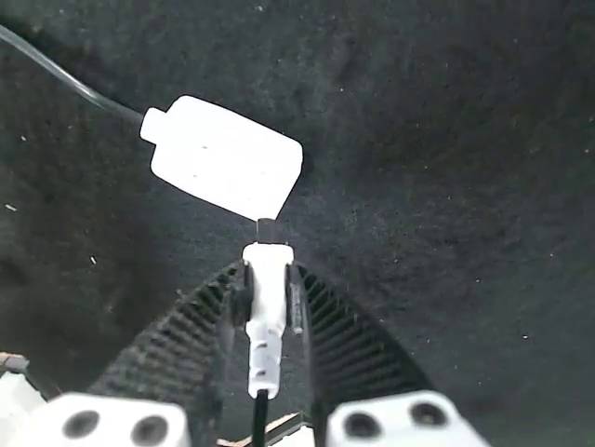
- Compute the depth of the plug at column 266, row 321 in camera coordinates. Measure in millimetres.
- 119 mm
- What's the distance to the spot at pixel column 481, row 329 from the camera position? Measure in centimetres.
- 20.6 cm
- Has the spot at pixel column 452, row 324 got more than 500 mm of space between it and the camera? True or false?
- false
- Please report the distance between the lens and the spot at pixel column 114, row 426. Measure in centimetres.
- 7.2 cm
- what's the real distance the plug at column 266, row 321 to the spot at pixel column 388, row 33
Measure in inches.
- 3.9 in
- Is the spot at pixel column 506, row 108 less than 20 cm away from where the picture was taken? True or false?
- true
